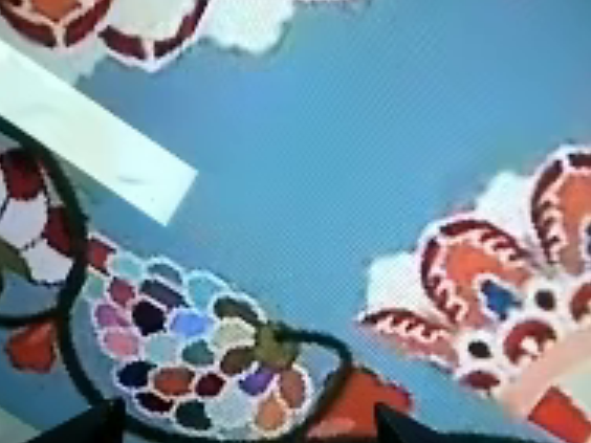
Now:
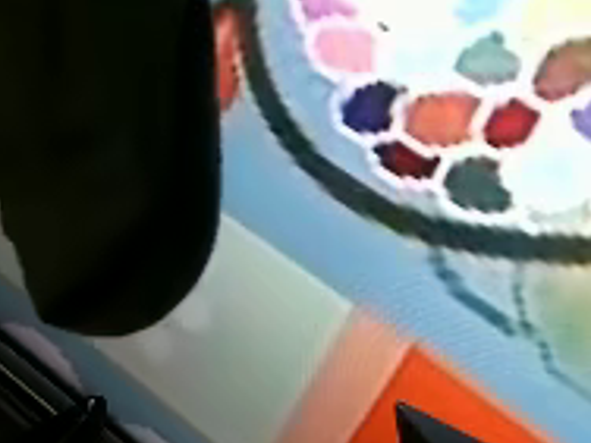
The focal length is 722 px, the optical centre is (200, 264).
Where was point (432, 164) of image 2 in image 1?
[168, 405]
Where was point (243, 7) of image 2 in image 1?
[62, 315]
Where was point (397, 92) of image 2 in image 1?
[150, 367]
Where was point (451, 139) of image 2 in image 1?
[179, 392]
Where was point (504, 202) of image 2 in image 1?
[207, 424]
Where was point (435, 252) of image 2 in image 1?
out of view
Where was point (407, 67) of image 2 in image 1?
[153, 353]
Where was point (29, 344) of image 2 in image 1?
out of view
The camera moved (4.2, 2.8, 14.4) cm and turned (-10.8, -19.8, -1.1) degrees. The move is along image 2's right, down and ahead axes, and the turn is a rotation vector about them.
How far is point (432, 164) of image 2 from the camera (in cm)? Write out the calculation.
Same point in image 1: (168, 405)
Lens distortion: small
With the camera's turn undone = (168, 405) rotated by (10.8, 19.8, 1.1) degrees = (422, 271)
Shift in y = 271 − 164 = 107 px
Pixels from centre = 271 − 264 = 7 px
Depth = (focal length × move down − pixels from centre × move ahead) / shift = (722 × 2.8 − 7 × 14.4) / 107 = (2021.6 − 100.8) / 107 = 1920.8 / 107 = 18.0 cm
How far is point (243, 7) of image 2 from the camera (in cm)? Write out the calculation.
Same point in image 1: (62, 315)
Lens distortion: small
With the camera's turn undone = (62, 315) rotated by (10.8, 19.8, 1.1) degrees = (315, 177)
Shift in y = 177 − 7 = 170 px
Pixels from centre = 177 − 264 = -87 px
Depth = (focal length × move down − pixels from centre × move ahead) / shift = (722 × 2.8 − (-87) × 14.4) / 170 = (2021.6 − (-1252.8)) / 170 = 3274.4 / 170 = 19.3 cm
